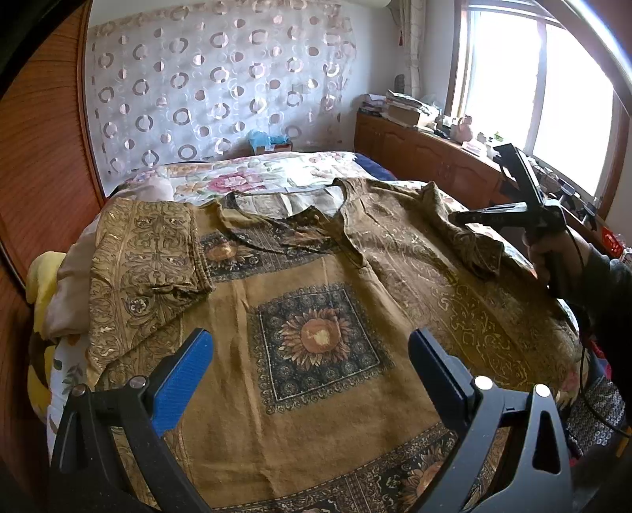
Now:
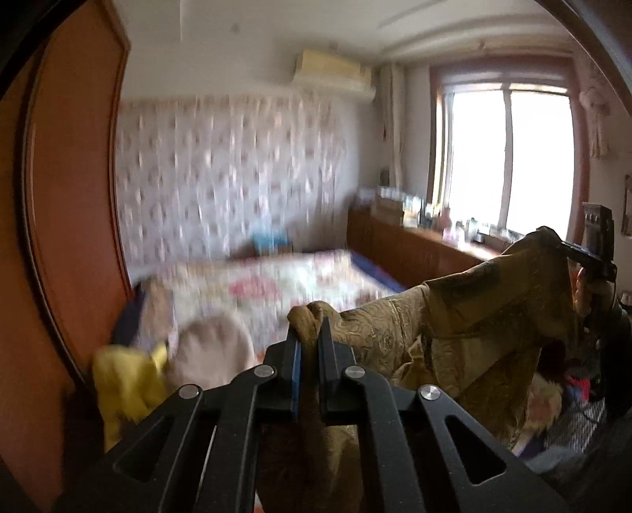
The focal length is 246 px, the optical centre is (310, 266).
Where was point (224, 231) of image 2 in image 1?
[216, 132]
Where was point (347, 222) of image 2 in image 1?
[356, 124]
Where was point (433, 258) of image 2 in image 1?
[449, 168]
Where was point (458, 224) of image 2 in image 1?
[480, 136]
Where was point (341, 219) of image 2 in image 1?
[349, 120]
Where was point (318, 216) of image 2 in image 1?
[323, 114]
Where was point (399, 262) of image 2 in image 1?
[411, 170]
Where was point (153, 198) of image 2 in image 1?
[139, 109]
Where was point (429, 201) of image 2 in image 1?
[448, 112]
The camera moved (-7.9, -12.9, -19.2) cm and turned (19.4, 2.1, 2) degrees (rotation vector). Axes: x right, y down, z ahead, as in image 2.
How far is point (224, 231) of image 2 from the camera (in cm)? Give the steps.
Match in image 1: (216, 132)
Lens distortion: too large to triangulate
Estimated depth ~ 206.8 cm
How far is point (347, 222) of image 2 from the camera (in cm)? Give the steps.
Match in image 1: (356, 124)
Lens distortion: too large to triangulate
Estimated depth ~ 253.3 cm
